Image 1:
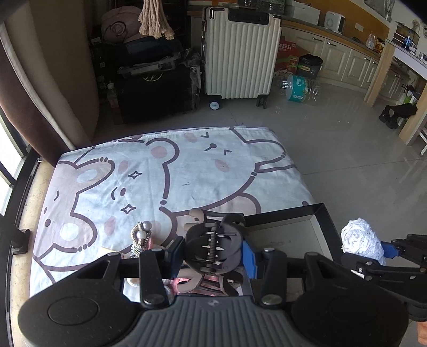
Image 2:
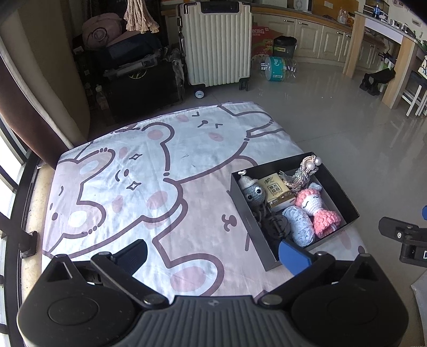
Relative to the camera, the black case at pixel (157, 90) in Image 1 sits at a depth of 763 millimeters.
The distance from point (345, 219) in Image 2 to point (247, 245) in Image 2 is 208 millimeters.
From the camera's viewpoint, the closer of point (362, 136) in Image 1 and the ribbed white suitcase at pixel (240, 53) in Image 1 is the ribbed white suitcase at pixel (240, 53) in Image 1.
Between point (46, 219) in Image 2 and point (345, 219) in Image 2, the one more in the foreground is point (345, 219) in Image 2.
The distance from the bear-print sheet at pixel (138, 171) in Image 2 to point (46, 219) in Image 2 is 307 millimeters.
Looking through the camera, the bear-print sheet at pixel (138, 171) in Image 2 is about 462 millimeters away.
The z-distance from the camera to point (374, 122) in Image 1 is 1116 millimeters.
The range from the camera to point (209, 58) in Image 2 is 822 millimeters.
